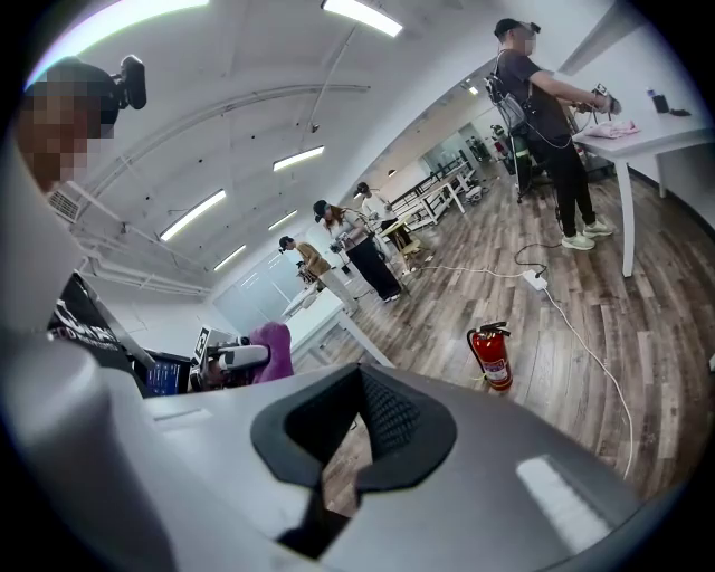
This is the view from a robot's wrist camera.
Operator: So is the spot at pixel (x=483, y=232) further from the camera than 1 m, would you say? (yes/no)
Robot: Yes
Operator: Which object, the spot at pixel (x=379, y=131) or the spot at pixel (x=421, y=326), has more distance to the camera?
Robot: The spot at pixel (x=379, y=131)
Operator: Tell me how far into the scene the spot at pixel (x=402, y=322) sits, measured from the camera. (in m)
Robot: About 1.70 m
Operator: What's the camera's distance to the spot at pixel (x=512, y=268)? (in m)
Robot: About 1.18 m
Operator: Can you tell how far the spot at pixel (x=308, y=365) is from the camera? (in m)
Robot: About 2.19 m
